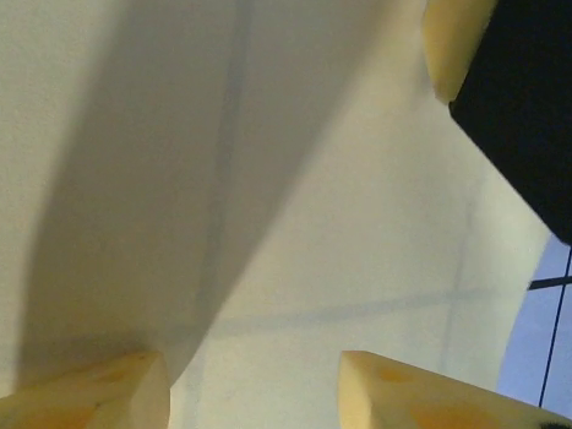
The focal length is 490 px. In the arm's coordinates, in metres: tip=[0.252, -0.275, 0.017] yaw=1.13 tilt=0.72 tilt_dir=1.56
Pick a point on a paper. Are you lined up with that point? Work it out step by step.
Paper: at (317, 220)
Where the gripper would land, going straight down: (215, 350)
Gap right in the picture ~ 0.029 m
Gap up in the picture ~ 0.025 m
Picture right, in the arm's axes = (cos(yaw), sin(yaw)) = (cos(1.13), sin(1.13)) = (0.427, 0.904)
Picture up, in the arm's axes = (-sin(yaw), cos(yaw)) = (-0.904, 0.427)
Move = gap right * picture right + gap up * picture up = 0.029 * (0.427, 0.904) + 0.025 * (-0.904, 0.427) = (-0.010, 0.037) m
New position = tip + move = (0.252, -0.275) + (-0.010, 0.037) = (0.242, -0.238) m
Length of the move = sqrt((-0.010)**2 + 0.037**2) = 0.038 m
Lined up (within 0.02 m)? 0.038 >= 0.02, so no
